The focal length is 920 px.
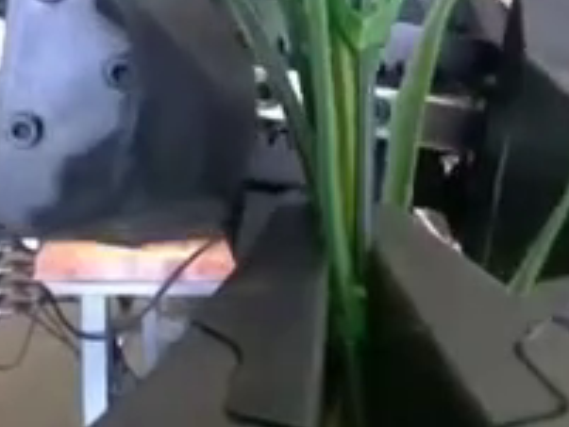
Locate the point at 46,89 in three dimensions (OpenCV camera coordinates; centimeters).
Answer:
(-3.9, -2.1, 14.9)

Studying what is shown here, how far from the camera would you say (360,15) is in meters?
0.097

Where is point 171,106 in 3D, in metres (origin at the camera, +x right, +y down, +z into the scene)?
(-0.019, -0.019, 0.155)

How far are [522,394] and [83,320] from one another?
1750 millimetres

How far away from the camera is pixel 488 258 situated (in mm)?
172

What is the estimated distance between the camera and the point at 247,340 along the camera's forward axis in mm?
73

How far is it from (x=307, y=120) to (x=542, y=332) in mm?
35

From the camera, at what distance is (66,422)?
8.301ft

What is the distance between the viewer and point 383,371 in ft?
0.286

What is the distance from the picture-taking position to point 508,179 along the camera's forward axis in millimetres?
168

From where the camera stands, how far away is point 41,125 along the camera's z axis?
0.491 ft

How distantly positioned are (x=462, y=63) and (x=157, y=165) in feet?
0.216

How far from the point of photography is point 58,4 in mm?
147

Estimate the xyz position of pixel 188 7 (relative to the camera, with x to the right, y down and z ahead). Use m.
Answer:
(-0.016, -0.035, 0.153)

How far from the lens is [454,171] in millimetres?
185
